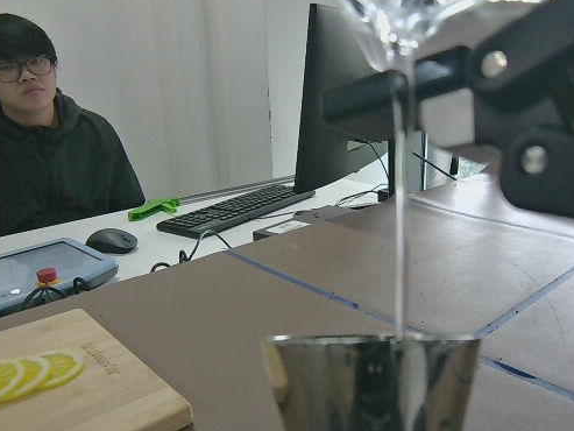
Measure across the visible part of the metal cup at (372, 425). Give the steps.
Actual span ≈ 4.0 cm
Edges: (284, 425), (461, 425)
Span in the image = 461 - 284 = 177 px
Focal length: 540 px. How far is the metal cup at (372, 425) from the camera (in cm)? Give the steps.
Depth = focal length · actual span / span in the image = 540 · 4.0 / 177 = 12.2 cm
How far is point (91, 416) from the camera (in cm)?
40.5
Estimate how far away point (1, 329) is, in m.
0.565
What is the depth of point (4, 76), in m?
1.312
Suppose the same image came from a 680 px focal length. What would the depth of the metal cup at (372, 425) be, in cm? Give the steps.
Depth = focal length · actual span / span in the image = 680 · 4.0 / 177 = 15.4 cm
